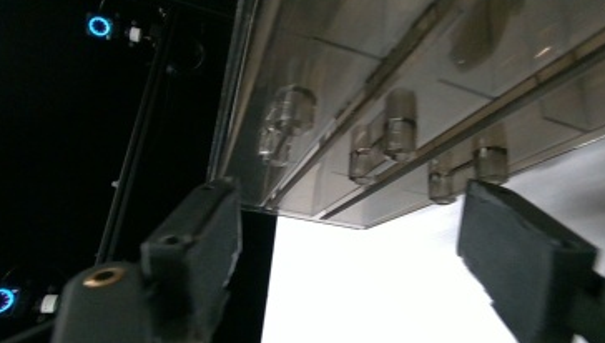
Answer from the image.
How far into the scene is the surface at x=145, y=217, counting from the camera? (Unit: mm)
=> 1091 millimetres
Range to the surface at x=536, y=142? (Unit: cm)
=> 10.9 centimetres
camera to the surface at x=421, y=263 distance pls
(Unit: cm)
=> 17.4 centimetres
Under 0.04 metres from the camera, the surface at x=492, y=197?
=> Nope
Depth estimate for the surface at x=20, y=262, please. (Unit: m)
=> 0.974 metres
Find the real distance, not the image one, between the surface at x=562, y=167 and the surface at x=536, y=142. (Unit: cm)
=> 1.3 centimetres
